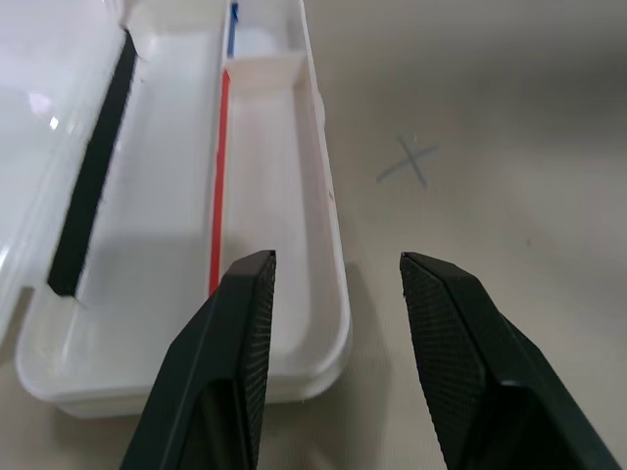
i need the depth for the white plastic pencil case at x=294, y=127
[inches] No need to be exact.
7in.
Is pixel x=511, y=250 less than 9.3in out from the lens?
Yes.
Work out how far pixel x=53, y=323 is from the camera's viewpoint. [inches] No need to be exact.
5in.
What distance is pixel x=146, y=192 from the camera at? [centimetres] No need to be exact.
15cm.
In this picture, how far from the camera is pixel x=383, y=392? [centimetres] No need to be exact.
11cm.
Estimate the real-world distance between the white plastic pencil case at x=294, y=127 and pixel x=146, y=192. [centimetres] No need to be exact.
7cm.
